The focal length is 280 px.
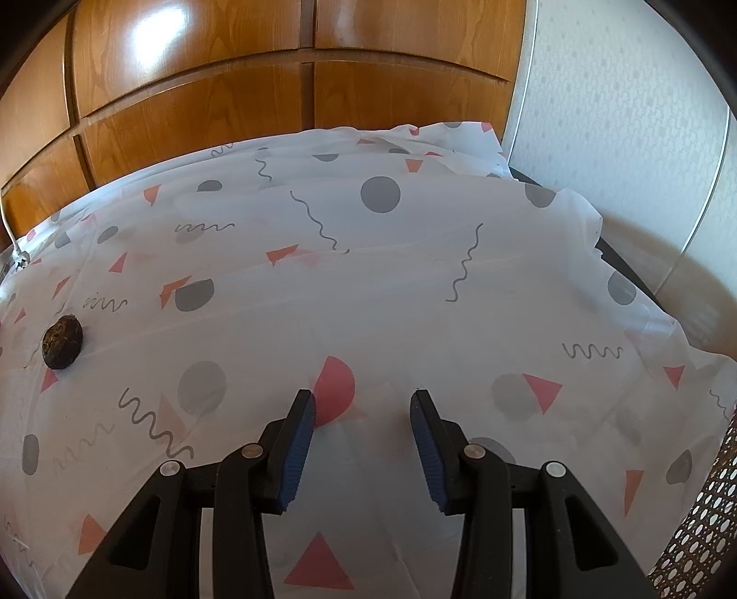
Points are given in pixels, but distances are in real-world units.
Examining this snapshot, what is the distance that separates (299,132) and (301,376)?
1.236 ft

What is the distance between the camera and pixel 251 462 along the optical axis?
69 millimetres

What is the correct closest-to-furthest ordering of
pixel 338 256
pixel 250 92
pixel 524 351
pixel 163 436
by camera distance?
pixel 163 436
pixel 524 351
pixel 338 256
pixel 250 92

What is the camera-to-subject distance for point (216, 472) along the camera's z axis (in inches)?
2.67

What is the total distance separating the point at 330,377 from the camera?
134mm

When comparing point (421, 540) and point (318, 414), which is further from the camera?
point (318, 414)

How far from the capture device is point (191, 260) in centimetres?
19.2

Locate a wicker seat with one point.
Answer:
[704,543]

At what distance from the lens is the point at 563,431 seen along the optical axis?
4.51 inches

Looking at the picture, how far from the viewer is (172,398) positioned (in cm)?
12.0

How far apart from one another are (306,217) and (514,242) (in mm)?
172

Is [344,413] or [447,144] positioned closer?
[344,413]

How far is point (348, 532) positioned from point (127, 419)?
5.03 inches

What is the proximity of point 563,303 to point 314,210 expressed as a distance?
0.693ft

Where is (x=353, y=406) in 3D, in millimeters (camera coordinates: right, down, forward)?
(-4, 39, 125)

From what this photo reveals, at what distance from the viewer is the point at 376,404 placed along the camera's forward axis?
4.96 inches

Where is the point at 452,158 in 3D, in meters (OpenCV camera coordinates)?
(0.120, -0.215, 0.318)

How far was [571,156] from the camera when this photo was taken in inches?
12.41
